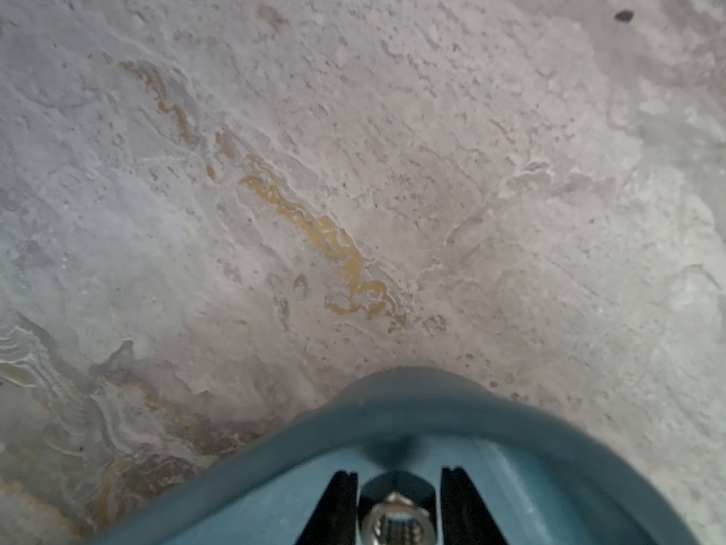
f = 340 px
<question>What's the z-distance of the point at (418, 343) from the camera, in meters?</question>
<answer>0.113 metres</answer>
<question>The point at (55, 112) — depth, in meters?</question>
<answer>0.128 metres</answer>
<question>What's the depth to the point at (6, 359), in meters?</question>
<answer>0.131 metres</answer>
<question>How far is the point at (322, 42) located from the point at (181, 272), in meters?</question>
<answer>0.086 metres</answer>
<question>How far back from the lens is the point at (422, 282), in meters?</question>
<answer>0.112 metres</answer>
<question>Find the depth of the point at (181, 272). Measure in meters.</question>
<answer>0.123 metres</answer>
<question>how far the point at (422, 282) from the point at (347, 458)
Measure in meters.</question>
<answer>0.058 metres</answer>
